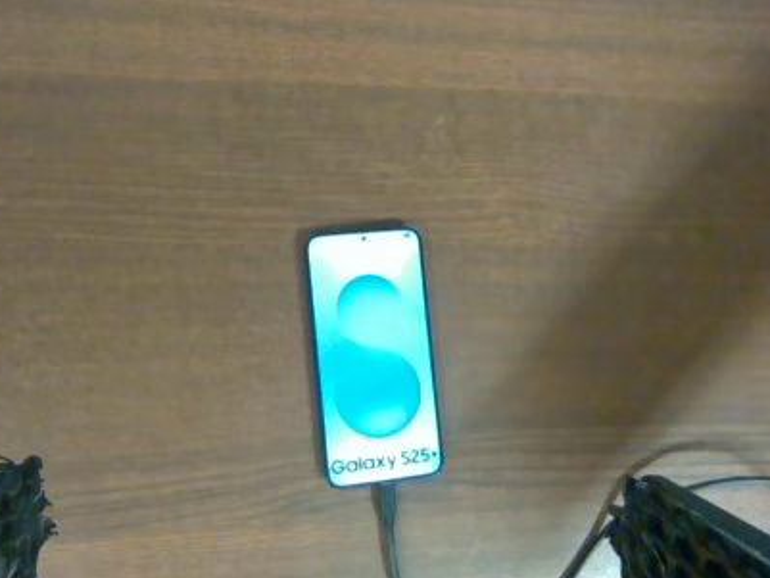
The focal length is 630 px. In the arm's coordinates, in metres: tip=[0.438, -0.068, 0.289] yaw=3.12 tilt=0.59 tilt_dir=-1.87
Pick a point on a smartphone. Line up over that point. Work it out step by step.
Smartphone: pixel (363, 264)
Going straight down, the gripper lands at: (252, 387)
Offset right in the picture ≈ 0.067 m
Offset up in the picture ≈ 0.078 m
Picture right, in the arm's axes = (cos(yaw), sin(yaw)) = (cos(3.12), sin(3.12)) = (-1.000, 0.022)
Picture up, in the arm's axes = (-sin(yaw), cos(yaw)) = (-0.022, -1.000)
Move = offset right × picture right + offset up × picture up = 0.067 × (-1.000, 0.022) + 0.078 × (-0.022, -1.000) = (-0.069, -0.077) m
New position = tip + move = (0.438, -0.068) + (-0.069, -0.077) = (0.369, -0.145) m
Length of the move = √((-0.069)² + (-0.077)²) = 0.103 m
Lined up already (within 0.02 m)? 0.103 ≥ 0.02, so no
